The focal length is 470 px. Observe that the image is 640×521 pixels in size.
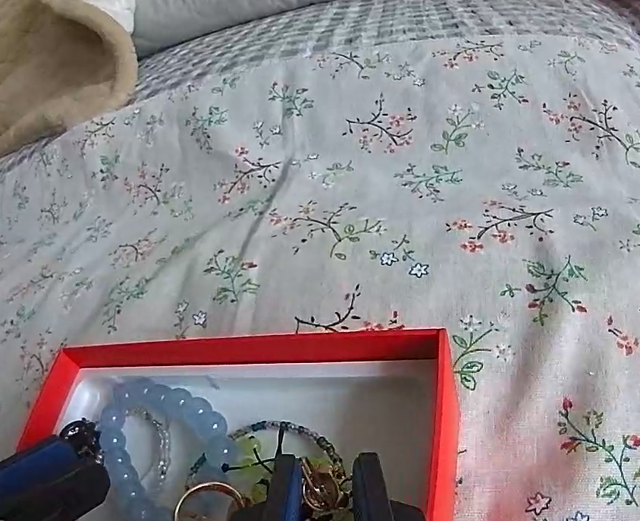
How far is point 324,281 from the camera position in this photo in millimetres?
242

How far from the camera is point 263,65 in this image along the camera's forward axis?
41.3cm

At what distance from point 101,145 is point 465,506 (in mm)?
472

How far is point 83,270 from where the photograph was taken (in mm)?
353

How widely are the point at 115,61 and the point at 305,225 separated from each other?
368 millimetres

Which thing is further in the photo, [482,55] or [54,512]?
[482,55]

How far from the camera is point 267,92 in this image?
15.58 inches

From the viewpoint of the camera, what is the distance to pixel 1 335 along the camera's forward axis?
0.32 metres

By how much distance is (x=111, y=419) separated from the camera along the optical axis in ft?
0.58

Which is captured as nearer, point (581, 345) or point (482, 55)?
point (581, 345)

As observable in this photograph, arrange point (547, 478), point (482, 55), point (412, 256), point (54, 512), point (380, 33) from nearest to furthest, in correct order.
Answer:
point (54, 512), point (547, 478), point (412, 256), point (482, 55), point (380, 33)

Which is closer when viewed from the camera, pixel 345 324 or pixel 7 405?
pixel 345 324

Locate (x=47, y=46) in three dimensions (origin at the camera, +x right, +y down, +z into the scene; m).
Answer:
(-0.487, -0.415, 0.688)

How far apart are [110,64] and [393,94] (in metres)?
0.36

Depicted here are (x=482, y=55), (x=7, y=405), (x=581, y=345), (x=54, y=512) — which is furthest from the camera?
(x=482, y=55)

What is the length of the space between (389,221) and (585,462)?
0.543 ft

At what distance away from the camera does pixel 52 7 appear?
1.720 feet

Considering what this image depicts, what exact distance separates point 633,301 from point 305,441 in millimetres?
161

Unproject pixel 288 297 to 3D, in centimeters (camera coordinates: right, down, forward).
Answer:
(-1.6, 1.9, 24.3)

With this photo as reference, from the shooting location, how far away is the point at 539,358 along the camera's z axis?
0.18m

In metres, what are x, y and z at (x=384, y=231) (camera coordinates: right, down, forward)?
(0.035, -0.016, 0.257)

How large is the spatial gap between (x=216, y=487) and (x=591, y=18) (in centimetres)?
52.0

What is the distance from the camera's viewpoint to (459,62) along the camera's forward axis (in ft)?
1.12
